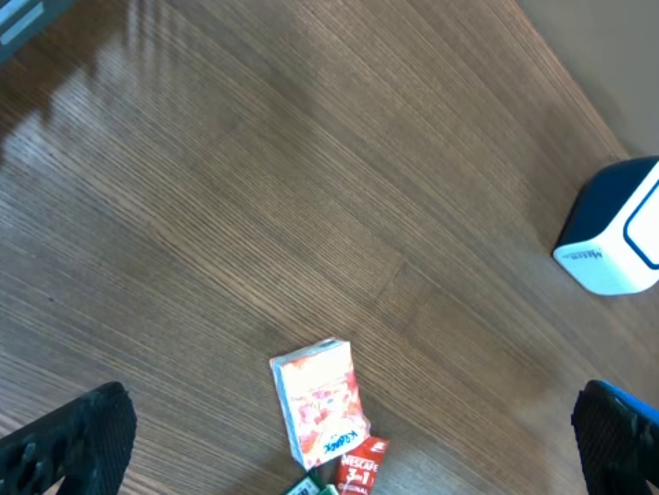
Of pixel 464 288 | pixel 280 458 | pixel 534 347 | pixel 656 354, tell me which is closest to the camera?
pixel 280 458

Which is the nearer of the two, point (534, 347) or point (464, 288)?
point (464, 288)

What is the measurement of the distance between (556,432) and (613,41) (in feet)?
1.267

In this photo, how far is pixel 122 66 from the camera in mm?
283

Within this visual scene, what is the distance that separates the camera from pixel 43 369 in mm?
261

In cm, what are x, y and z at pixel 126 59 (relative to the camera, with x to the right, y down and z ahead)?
(-12.6, -11.7, 28.4)

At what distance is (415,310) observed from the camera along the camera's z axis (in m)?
0.362

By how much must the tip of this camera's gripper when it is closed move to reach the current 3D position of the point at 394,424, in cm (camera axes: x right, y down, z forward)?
(4.7, 10.7, 25.6)

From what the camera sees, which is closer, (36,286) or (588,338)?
(36,286)

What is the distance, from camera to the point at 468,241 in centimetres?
38.7

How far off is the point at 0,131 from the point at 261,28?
0.174 meters

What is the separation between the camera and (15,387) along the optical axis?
25.6cm

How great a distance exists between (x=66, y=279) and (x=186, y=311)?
6.9cm

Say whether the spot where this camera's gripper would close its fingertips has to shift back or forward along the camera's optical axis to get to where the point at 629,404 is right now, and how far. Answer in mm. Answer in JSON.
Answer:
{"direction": "back", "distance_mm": 19}

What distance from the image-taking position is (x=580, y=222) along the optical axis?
412mm

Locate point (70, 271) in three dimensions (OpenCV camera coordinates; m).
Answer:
(-0.150, 0.014, 0.268)

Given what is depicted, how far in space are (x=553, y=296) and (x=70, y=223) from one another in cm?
41.0

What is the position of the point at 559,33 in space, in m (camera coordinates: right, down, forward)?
(0.233, -0.217, 0.435)

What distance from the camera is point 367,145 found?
35.0 cm

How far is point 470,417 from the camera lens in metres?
0.381

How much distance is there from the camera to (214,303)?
0.982 ft

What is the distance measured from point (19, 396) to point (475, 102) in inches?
15.71

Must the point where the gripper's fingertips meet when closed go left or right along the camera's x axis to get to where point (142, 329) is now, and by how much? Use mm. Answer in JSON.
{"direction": "left", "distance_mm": 120}

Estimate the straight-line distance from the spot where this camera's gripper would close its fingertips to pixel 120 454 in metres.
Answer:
0.048

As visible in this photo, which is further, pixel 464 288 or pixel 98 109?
pixel 464 288

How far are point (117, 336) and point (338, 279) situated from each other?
0.150 metres

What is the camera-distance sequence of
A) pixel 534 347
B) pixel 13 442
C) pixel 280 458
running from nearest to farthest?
pixel 13 442 → pixel 280 458 → pixel 534 347
